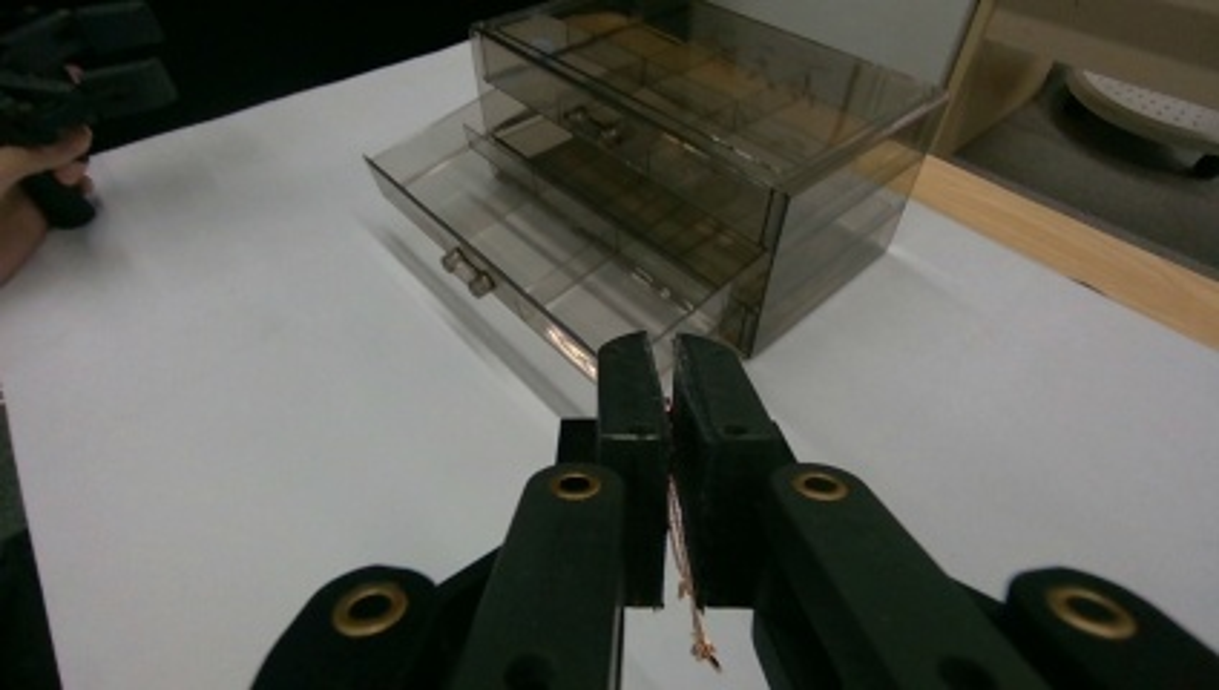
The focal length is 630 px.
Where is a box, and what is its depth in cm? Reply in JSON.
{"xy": [656, 191], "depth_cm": 31.1}
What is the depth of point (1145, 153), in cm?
151.9
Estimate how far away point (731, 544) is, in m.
0.078
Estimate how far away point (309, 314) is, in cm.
35.6
